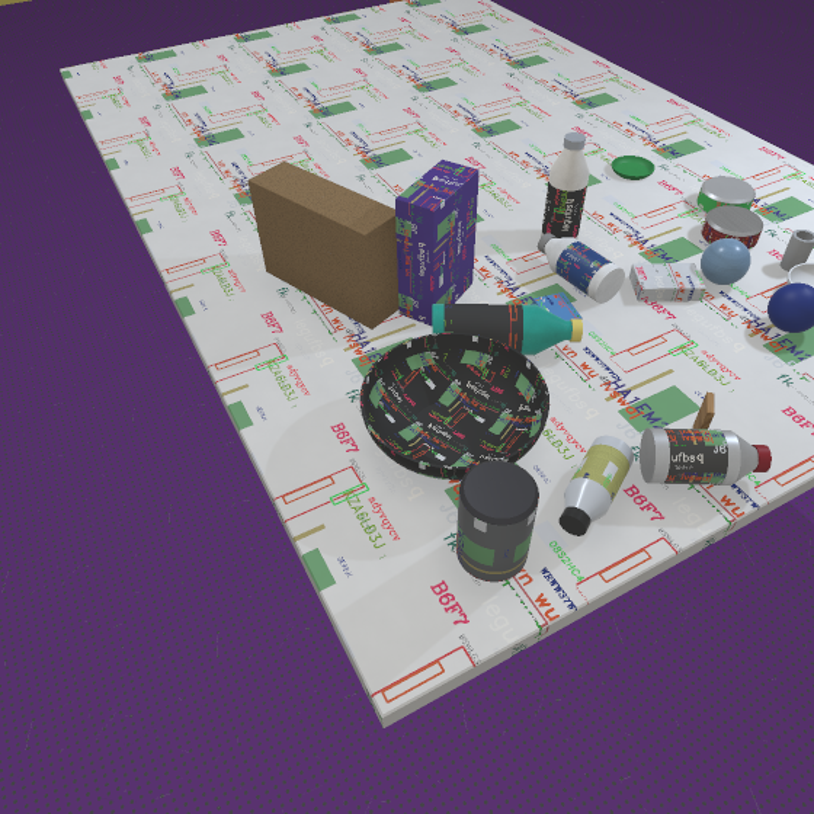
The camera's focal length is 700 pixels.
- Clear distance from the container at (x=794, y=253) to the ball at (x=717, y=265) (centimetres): 7.4
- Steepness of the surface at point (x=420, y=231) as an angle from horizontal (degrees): 90
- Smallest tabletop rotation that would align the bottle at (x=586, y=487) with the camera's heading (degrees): 33
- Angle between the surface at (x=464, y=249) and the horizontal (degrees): 90
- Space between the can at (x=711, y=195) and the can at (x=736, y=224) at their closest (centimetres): 1.0
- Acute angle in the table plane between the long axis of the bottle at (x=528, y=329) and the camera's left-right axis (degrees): 3
